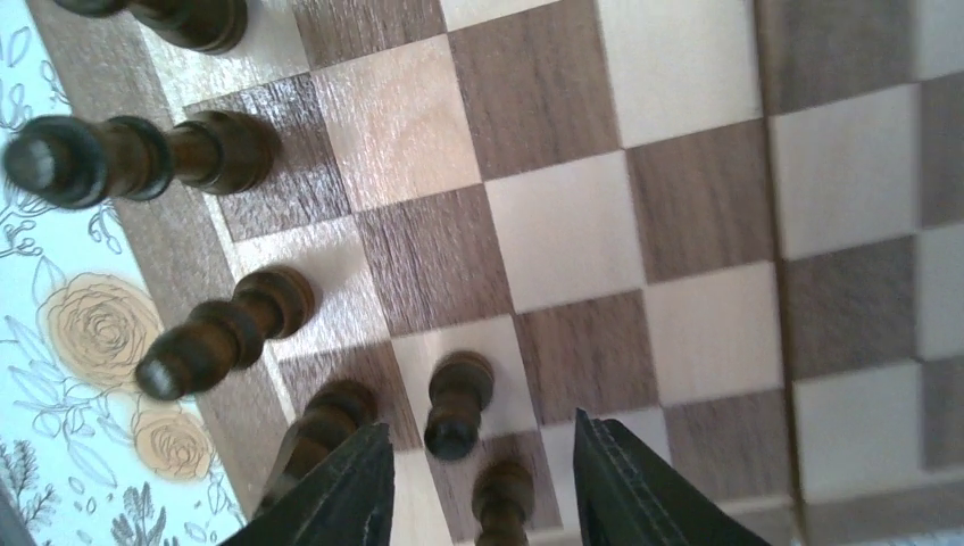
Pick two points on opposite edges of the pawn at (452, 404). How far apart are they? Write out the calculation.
True size ≈ 1.2 cm
Edges: (431, 403), (486, 408)
Apparent size = sqrt((486 - 431)^2 + (408 - 403)^2) = 55 px
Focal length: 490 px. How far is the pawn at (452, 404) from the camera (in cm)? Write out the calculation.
Depth = focal length * true size / apparent size = 490 * 1.2 / 55 = 10.7 cm
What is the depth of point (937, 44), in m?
0.09
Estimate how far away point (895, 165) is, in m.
0.10
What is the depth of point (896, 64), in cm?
9.5
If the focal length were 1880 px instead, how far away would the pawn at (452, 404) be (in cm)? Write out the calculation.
Depth = focal length * true size / apparent size = 1880 * 1.2 / 55 = 41.0 cm
